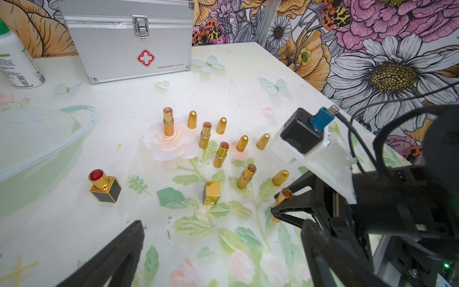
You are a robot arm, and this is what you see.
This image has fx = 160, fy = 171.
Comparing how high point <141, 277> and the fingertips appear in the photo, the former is lower.
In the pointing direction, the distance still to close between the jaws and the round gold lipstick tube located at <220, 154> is 7.3 in.
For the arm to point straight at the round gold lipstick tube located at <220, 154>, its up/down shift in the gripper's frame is 2.7 in down.
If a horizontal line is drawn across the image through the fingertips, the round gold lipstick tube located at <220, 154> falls above it.
